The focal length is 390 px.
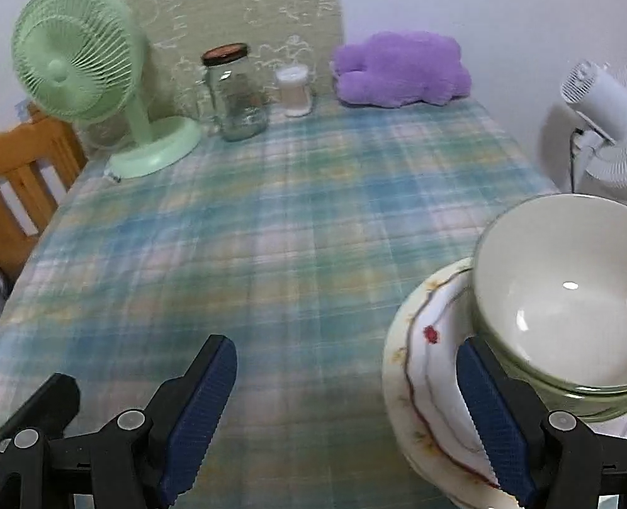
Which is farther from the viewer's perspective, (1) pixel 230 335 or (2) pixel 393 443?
(1) pixel 230 335

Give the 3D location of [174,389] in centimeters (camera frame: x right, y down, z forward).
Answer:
(-3.5, 3.4, 8.8)

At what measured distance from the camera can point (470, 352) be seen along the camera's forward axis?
0.103 m

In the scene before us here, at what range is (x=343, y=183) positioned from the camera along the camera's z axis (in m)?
0.456

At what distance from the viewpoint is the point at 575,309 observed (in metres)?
0.186

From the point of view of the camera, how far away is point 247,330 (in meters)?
0.326

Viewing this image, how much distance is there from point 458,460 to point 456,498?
0.082ft

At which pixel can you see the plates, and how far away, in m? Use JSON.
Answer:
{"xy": [430, 377], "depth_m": 0.222}

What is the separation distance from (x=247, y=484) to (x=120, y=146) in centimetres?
57.8

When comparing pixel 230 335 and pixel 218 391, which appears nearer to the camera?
pixel 218 391

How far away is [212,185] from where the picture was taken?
49.4 cm

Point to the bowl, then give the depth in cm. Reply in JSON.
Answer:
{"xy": [585, 299], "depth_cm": 18.8}

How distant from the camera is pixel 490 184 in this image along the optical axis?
1.376 ft

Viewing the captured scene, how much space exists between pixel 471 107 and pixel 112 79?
0.543 metres

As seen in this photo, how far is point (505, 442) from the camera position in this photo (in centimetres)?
7.4

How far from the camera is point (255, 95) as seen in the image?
53.8cm

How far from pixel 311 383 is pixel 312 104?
1.651ft

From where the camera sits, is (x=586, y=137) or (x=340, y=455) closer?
(x=340, y=455)

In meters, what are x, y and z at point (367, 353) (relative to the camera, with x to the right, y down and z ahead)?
(0.041, 0.077, 0.294)
